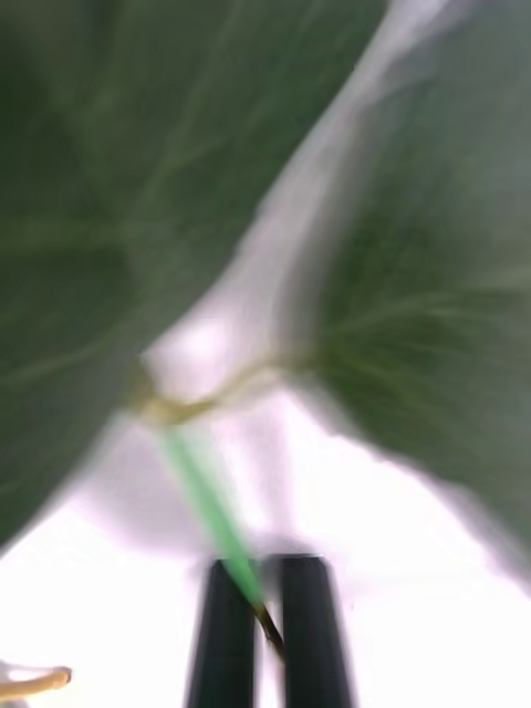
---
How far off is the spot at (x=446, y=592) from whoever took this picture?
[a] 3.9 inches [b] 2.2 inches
[a]
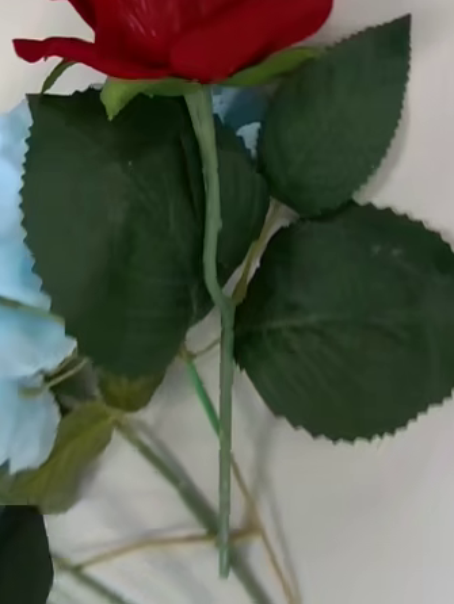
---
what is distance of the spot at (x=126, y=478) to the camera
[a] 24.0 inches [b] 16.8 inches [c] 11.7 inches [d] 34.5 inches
[c]
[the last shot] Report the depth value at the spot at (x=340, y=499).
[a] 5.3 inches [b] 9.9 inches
[b]
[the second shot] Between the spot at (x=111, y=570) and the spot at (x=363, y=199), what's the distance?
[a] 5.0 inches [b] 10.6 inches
[b]
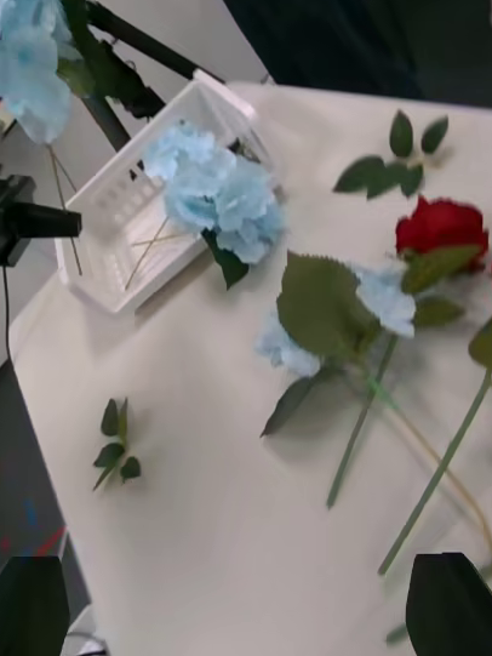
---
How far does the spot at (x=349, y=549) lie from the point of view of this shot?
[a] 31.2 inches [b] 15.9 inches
[b]
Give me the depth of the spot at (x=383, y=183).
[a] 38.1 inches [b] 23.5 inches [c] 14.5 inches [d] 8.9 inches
[b]
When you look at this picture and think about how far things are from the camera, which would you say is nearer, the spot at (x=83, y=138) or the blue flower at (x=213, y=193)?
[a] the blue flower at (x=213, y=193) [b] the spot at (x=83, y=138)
[a]
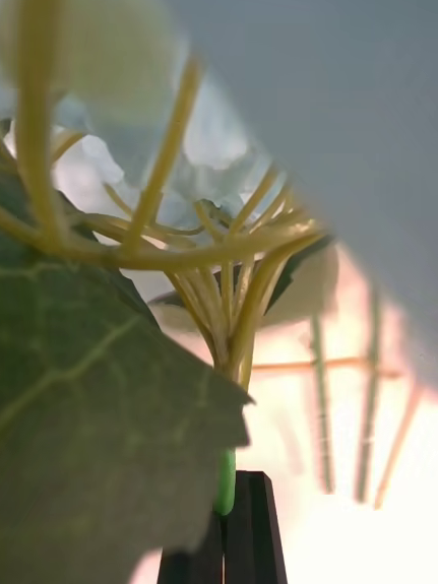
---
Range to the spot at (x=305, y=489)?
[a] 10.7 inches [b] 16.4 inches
[a]
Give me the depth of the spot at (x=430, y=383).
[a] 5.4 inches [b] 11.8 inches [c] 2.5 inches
[b]
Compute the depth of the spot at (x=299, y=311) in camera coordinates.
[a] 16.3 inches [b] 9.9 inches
[b]
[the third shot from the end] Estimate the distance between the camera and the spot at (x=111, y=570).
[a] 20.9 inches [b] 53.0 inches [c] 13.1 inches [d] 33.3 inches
[c]
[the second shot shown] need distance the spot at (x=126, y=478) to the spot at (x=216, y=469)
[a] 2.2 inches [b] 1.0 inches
[a]
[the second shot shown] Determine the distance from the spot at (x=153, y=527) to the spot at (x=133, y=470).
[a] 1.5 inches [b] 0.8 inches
[a]
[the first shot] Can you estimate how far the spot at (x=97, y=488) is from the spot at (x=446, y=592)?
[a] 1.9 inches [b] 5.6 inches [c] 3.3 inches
[c]
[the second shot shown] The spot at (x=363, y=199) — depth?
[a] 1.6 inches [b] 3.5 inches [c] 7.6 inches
[c]
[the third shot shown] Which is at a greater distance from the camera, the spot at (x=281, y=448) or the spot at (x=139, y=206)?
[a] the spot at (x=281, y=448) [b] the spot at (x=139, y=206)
[b]
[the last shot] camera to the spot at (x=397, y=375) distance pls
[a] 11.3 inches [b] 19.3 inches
[a]
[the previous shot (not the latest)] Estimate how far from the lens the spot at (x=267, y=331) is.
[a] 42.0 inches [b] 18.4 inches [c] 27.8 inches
[b]
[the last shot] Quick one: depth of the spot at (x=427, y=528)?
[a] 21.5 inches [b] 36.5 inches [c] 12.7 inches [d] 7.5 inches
[c]
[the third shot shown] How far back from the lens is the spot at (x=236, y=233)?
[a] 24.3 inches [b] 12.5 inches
[a]
